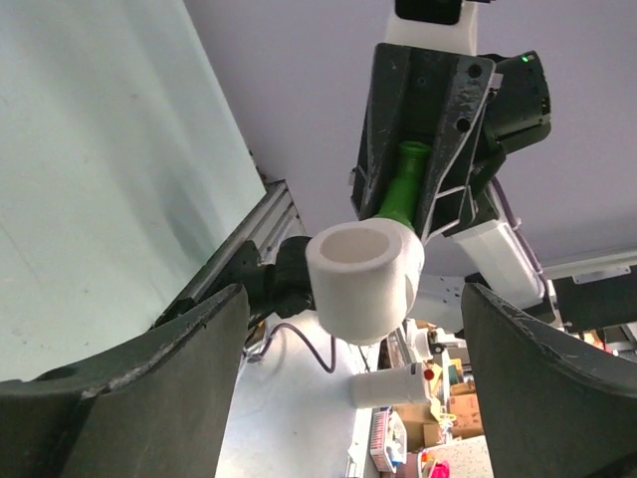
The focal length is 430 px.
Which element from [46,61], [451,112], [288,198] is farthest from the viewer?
[288,198]

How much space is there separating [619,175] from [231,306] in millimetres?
785

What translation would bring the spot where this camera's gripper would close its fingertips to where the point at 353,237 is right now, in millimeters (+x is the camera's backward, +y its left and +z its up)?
(-8, 0, 19)

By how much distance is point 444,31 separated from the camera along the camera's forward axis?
25.4 cm

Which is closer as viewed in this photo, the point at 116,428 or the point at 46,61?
the point at 116,428

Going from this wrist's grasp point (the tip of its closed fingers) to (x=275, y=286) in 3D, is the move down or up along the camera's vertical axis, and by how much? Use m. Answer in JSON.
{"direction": "down", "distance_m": 0.038}

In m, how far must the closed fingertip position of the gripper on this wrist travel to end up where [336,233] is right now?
0.022

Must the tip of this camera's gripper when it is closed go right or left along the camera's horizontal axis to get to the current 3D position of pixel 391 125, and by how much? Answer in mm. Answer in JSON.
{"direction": "right", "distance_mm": 30}

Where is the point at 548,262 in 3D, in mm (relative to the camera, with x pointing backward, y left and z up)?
(-780, -443, -45)

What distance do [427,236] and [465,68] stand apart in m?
0.099

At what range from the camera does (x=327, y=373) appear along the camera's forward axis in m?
0.840

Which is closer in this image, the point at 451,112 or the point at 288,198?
the point at 451,112

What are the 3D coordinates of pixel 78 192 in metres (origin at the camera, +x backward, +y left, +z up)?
(-0.409, 0.216, 0.042)

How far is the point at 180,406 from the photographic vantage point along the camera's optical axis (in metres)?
0.097

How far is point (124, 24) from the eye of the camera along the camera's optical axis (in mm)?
517

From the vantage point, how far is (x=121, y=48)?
0.503 m

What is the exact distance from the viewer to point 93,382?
70 mm

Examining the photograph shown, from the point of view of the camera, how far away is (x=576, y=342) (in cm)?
8.9

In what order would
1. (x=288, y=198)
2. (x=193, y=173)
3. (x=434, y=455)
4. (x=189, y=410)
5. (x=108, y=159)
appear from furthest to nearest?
(x=434, y=455) > (x=288, y=198) > (x=193, y=173) > (x=108, y=159) > (x=189, y=410)

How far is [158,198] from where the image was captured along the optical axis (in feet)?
1.657

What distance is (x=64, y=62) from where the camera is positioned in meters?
0.426

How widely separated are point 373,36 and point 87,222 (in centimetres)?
50.8

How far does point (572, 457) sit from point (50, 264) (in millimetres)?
397

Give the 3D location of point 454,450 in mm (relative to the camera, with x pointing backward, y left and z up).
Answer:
(-3660, -1205, -1873)

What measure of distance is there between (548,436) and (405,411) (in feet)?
14.203

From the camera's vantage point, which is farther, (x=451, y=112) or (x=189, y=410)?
(x=451, y=112)

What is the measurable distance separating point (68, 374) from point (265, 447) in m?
0.569
